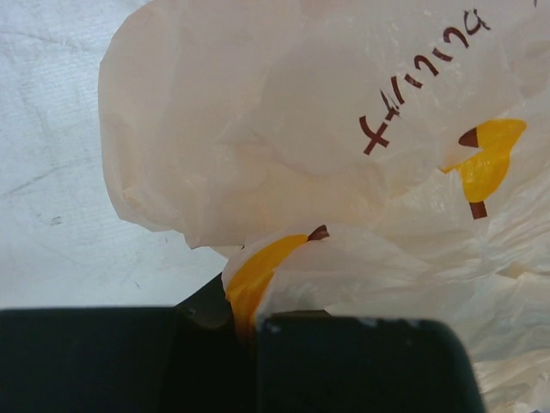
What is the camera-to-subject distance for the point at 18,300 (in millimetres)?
271

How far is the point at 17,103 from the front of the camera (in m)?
0.230

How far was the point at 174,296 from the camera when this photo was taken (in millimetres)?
295

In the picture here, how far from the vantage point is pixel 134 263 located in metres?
0.280

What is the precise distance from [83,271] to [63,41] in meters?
0.171

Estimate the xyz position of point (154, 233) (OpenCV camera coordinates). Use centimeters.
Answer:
(-9.7, 1.9, 27.6)

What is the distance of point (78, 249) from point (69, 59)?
5.51 inches

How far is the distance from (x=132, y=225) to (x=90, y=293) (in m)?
0.071

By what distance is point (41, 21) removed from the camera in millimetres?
218

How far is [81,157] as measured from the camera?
0.812 feet

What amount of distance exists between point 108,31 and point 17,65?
0.211 feet

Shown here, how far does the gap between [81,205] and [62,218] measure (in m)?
0.018

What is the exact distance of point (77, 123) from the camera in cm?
24.0

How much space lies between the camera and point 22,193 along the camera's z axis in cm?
24.8

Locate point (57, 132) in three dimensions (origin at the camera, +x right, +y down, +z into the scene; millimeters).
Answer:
(-155, -56, 239)

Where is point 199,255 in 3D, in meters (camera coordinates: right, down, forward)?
(-0.062, 0.039, 0.288)

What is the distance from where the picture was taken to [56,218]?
0.257m

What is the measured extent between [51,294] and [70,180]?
10.0cm
